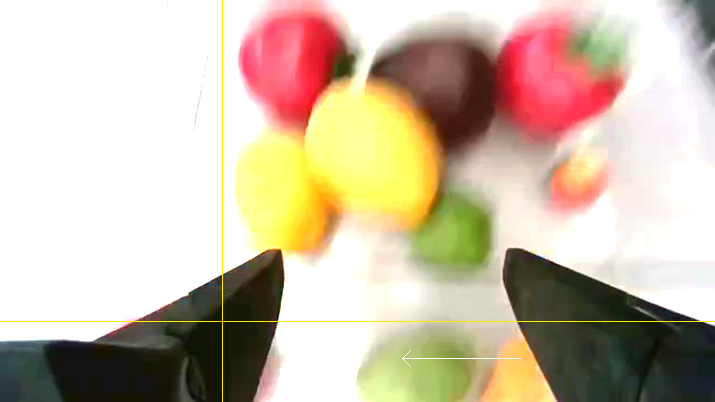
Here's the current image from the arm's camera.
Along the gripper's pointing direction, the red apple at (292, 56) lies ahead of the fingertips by 107 mm.
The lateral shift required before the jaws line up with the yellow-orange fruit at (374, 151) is 4 mm to the left.
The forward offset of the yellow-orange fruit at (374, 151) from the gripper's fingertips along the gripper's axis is 71 mm.
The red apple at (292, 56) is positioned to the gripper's left.
